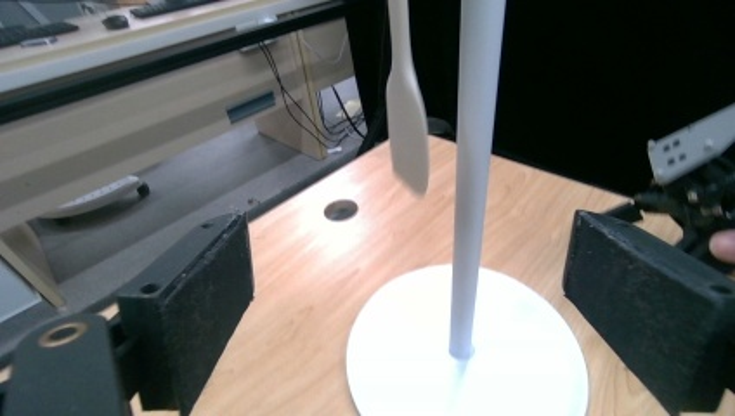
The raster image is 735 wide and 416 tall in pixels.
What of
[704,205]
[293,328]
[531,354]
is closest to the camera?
[704,205]

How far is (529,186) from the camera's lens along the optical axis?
1.754ft

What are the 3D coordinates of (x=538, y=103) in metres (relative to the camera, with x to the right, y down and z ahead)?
(0.594, -0.367, 1.306)

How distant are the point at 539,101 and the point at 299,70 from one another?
0.966 meters

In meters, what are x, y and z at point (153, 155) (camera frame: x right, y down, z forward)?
(-0.755, -0.187, 1.317)

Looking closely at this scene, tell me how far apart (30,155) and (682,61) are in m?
1.804

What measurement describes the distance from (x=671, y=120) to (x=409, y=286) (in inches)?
43.49

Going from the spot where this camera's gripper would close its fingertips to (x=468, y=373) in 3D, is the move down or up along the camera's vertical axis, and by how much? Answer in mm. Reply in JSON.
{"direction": "down", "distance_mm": 136}

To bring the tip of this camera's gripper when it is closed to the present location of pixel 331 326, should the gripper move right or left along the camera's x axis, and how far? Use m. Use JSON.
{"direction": "left", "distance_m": 0.047}

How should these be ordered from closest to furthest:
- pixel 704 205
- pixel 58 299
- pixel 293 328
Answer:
pixel 704 205 < pixel 293 328 < pixel 58 299

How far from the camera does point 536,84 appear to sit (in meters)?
1.271

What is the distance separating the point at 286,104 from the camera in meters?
1.581

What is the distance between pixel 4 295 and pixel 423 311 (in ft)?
4.557

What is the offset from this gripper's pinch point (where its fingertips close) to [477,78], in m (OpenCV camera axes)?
(0.043, -0.070, 0.067)

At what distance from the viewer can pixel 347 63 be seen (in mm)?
1772

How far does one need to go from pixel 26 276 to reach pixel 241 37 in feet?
3.252

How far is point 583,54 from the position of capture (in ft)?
3.668

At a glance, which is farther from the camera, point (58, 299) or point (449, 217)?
point (58, 299)

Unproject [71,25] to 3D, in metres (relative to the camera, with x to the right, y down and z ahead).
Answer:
(-0.983, -0.609, 1.241)

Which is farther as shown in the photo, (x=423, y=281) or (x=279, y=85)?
(x=279, y=85)

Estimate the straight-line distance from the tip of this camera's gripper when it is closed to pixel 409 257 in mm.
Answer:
345

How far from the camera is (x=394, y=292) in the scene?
401 mm

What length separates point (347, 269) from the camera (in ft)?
1.473

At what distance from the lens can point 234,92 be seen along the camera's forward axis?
4.730 ft

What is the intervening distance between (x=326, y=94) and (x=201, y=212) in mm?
890

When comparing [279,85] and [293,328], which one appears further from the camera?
[279,85]

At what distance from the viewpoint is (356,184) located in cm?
58.5
